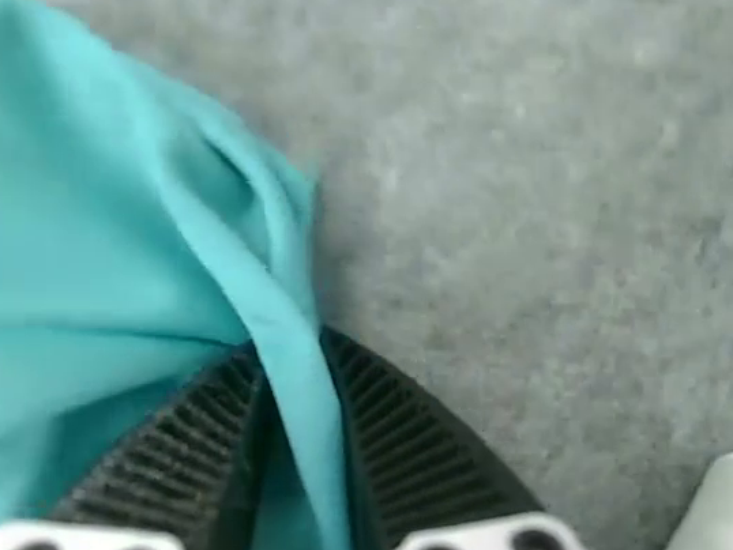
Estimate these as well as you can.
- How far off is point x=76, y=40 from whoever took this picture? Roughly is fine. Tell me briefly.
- The camera is separated from point x=76, y=40 by 117 mm.
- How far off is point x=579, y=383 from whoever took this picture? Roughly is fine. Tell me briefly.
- The camera is separated from point x=579, y=383 by 131 mm.
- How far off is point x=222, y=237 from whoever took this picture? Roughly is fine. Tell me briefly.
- The camera is separated from point x=222, y=237 by 118 mm.
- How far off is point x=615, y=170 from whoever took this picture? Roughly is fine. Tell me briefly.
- The camera is separated from point x=615, y=170 by 129 mm.
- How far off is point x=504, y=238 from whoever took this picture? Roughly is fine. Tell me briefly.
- The camera is separated from point x=504, y=238 by 130 mm.
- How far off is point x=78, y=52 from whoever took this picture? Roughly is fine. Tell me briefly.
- The camera is separated from point x=78, y=52 by 118 mm.
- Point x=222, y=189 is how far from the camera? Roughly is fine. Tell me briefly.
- The distance from the camera to point x=222, y=189 is 124 mm.
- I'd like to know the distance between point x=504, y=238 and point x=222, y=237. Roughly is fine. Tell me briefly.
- Between point x=504, y=238 and point x=222, y=237, the distance is 58 mm.
